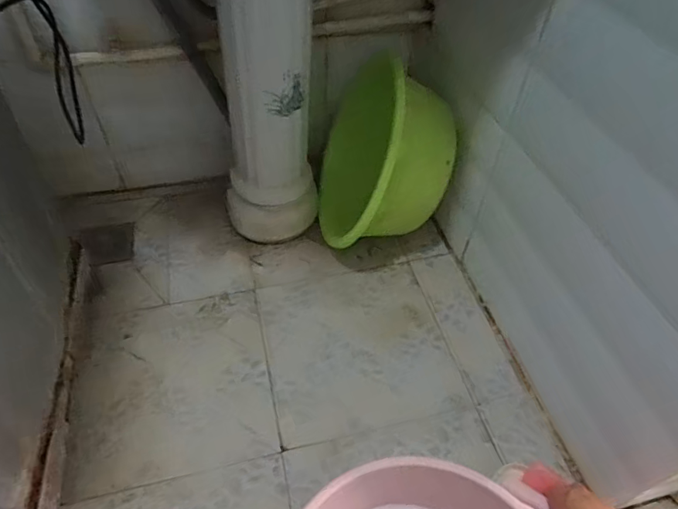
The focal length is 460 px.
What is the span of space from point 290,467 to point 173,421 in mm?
190

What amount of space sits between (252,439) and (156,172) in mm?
644

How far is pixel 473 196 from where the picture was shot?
822 mm

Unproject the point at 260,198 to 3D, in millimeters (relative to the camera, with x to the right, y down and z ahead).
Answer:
(-144, -102, 850)

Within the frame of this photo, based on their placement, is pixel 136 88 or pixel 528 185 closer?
pixel 528 185

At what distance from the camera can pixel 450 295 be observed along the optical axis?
2.885 feet

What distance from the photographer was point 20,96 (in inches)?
31.55

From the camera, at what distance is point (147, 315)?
0.818 meters

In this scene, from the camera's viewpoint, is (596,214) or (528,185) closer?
(596,214)

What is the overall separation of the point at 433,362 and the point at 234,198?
1.605ft

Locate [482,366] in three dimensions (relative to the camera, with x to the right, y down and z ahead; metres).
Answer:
(0.239, 0.186, 0.772)

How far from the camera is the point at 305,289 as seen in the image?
2.882 feet

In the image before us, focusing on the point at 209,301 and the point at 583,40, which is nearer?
the point at 583,40

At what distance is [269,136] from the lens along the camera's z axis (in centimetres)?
76.0

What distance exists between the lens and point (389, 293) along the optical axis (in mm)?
878

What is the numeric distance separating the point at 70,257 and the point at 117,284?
140 millimetres

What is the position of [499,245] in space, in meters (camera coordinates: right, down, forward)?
(0.269, -0.015, 0.778)

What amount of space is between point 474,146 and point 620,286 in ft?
1.147

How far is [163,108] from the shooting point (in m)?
0.988

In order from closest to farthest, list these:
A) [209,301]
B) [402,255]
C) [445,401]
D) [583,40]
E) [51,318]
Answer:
[583,40] < [51,318] < [445,401] < [209,301] < [402,255]

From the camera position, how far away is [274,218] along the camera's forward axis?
0.900 meters

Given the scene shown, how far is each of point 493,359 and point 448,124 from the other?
0.404 metres

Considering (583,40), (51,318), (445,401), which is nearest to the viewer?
(583,40)
